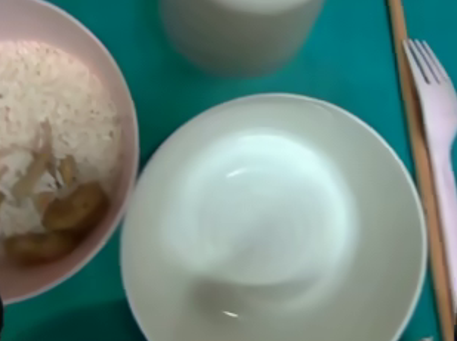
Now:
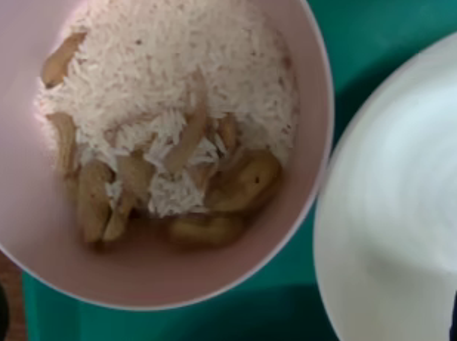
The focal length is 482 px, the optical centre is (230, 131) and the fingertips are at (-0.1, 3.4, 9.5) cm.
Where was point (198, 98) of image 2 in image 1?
[45, 142]
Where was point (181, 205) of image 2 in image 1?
[23, 227]
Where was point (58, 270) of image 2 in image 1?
out of view
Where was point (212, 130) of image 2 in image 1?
[53, 167]
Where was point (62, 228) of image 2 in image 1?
out of view
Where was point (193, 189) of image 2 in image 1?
[34, 213]
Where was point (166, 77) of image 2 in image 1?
[20, 124]
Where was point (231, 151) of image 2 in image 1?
[68, 184]
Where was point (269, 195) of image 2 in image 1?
[96, 218]
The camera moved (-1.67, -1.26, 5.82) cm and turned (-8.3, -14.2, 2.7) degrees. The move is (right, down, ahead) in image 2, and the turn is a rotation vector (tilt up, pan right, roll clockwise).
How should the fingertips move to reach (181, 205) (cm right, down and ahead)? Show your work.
In image 1: (23, 227)
Lens distortion: small
Corrected for the turn = (23, 227) rotated by (8.3, 14.2, -2.7) degrees = (158, 158)
Parallax in y = 158 − 205 = -47 px
Pixels from centre = 158 − 131 = 27 px
Depth = (focal length × move down − pixels from centre × move ahead) / parallax = (482 × (-1.26) − 27 × 5.82) / (-47) = (-607.32 − 157.14) / (-47) = -764.46 / (-47) = 16.3 cm
Right of the camera = (x − centre x) × depth / focal length = (181 − 230) × 16.3 / 482 = -1.7 cm
Down from the camera = (y − centre y) × depth / focal length = (205 − 131) × 16.3 / 482 = 2.5 cm
Offset = (right, down, depth) − fingertips = (-1.7, 2.5, 16.3) − (-0.1, 3.4, 9.5) = (-1.6, -0.9, 6.8) cm
Would closing now pinch that exact spot? no
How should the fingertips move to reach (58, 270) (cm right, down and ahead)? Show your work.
In image 1: out of view, so can't triangulate
Depth by eye ≈ 15.2 cm
Right of the camera = (x − centre x) × depth / focal length = (58 − 230) × 15.2 / 482 = -5.4 cm
Down from the camera = (y − centre y) × depth / focal length = (270 − 131) × 15.2 / 482 = 4.4 cm
Offset = (right, down, depth) − fingertips = (-5.4, 4.4, 15.2) − (-0.1, 3.4, 9.5) = (-5.3, 1.0, 5.7) cm
Would closing now pinch that exact spot? no
